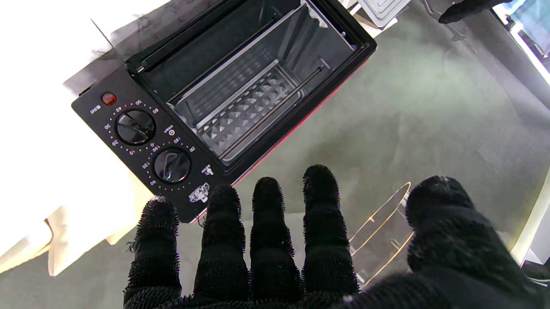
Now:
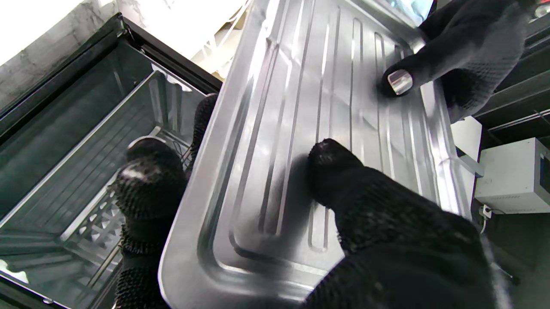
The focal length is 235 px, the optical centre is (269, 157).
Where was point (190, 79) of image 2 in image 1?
[331, 16]
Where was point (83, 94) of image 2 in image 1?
[242, 15]
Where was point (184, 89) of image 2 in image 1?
[320, 25]
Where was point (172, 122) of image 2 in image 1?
[291, 57]
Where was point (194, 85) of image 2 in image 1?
[333, 22]
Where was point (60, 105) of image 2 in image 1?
[230, 19]
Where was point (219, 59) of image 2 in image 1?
hidden
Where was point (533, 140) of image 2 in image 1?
out of view
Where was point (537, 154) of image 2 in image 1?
out of view
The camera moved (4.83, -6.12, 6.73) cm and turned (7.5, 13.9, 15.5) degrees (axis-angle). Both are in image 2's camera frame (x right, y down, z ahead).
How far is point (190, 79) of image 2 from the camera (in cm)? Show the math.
Match in image 1: (331, 16)
Lens distortion: small
Corrected for the turn = (331, 16) rotated by (-7.5, -13.9, -15.5) degrees = (239, 53)
Shift in x = 239 - 190 = 49 px
Pixels from centre = 239 - 269 = -30 px
Depth = (focal length · move right - pixels from centre · move ahead) / shift = (235 · 4.83 - (-30) · 6.73) / 49 = (1135.05 - (-201.9)) / 49 = 1336.95 / 49 = 27.3 cm
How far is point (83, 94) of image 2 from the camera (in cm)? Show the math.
Match in image 1: (242, 15)
Lens distortion: small
Corrected for the turn = (242, 15) rotated by (-7.5, -13.9, -15.5) degrees = (151, 65)
Shift in x = 151 - 83 = 68 px
Pixels from centre = 151 - 269 = -118 px
Depth = (focal length · move right - pixels from centre · move ahead) / shift = (235 · 4.83 - (-118) · 6.73) / 68 = (1135.05 - (-794.14)) / 68 = 1929.19 / 68 = 28.4 cm
